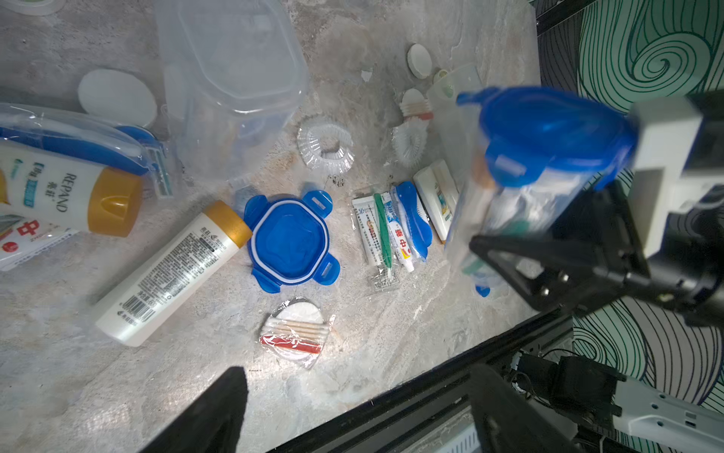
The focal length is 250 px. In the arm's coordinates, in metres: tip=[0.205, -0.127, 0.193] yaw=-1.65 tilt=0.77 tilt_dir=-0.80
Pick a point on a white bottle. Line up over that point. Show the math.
White bottle: pixel (172, 270)
Going straight down, the gripper lands at: (255, 299)
Offset right in the image: about -0.068 m
Offset up in the image: about 0.031 m
Image right, in the arm's axes = (cos(yaw), sin(yaw)) = (cos(-1.65), sin(-1.65)) = (-0.079, -0.997)
Image up, in the arm's axes = (-sin(yaw), cos(yaw)) = (0.997, -0.079)
Move = offset right * image right + offset up * image up = -0.068 * (-0.079, -0.997) + 0.031 * (0.997, -0.079) = (0.036, 0.065) m
Target = tip + move = (0.205, -0.127) + (0.036, 0.065) = (0.241, -0.062) m
Length of the move = sqrt(0.036^2 + 0.065^2) = 0.074 m
Lined up before moving (within 0.02 m)? 0.074 >= 0.02, so no
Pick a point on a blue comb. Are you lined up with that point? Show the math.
Blue comb: pixel (413, 219)
Going straight down, the gripper lands at: (255, 299)
Offset right in the image: about 0.213 m
Offset up in the image: about 0.088 m
Image right, in the arm's axes = (cos(yaw), sin(yaw)) = (cos(-1.65), sin(-1.65)) = (-0.079, -0.997)
Image up, in the arm's axes = (-sin(yaw), cos(yaw)) = (0.997, -0.079)
Move = offset right * image right + offset up * image up = 0.213 * (-0.079, -0.997) + 0.088 * (0.997, -0.079) = (0.071, -0.219) m
Target = tip + move = (0.205, -0.127) + (0.071, -0.219) = (0.276, -0.346) m
Length of the move = sqrt(0.071^2 + (-0.219)^2) = 0.230 m
Lined up (within 0.02 m)? 0.230 >= 0.02, so no
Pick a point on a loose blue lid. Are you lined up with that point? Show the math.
Loose blue lid: pixel (290, 239)
Going straight down, the gripper lands at: (255, 299)
Offset right in the image: about 0.034 m
Offset up in the image: about 0.058 m
Image right, in the arm's axes = (cos(yaw), sin(yaw)) = (cos(-1.65), sin(-1.65)) = (-0.079, -0.997)
Image up, in the arm's axes = (-sin(yaw), cos(yaw)) = (0.997, -0.079)
Move = offset right * image right + offset up * image up = 0.034 * (-0.079, -0.997) + 0.058 * (0.997, -0.079) = (0.055, -0.038) m
Target = tip + move = (0.205, -0.127) + (0.055, -0.038) = (0.260, -0.165) m
Length of the move = sqrt(0.055^2 + (-0.038)^2) = 0.067 m
Lined up (within 0.02 m)? 0.067 >= 0.02, so no
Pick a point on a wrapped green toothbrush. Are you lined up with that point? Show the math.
Wrapped green toothbrush: pixel (382, 231)
Going straight down, the gripper lands at: (255, 299)
Offset right in the image: about 0.154 m
Offset up in the image: about 0.069 m
Image right, in the arm's axes = (cos(yaw), sin(yaw)) = (cos(-1.65), sin(-1.65)) = (-0.079, -0.997)
Image up, in the arm's axes = (-sin(yaw), cos(yaw)) = (0.997, -0.079)
Move = offset right * image right + offset up * image up = 0.154 * (-0.079, -0.997) + 0.069 * (0.997, -0.079) = (0.057, -0.159) m
Target = tip + move = (0.205, -0.127) + (0.057, -0.159) = (0.262, -0.286) m
Length of the move = sqrt(0.057^2 + (-0.159)^2) = 0.169 m
Lined up (within 0.02 m)? 0.169 >= 0.02, so no
